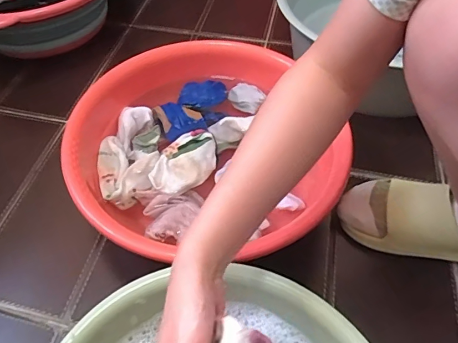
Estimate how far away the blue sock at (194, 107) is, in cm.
62.6
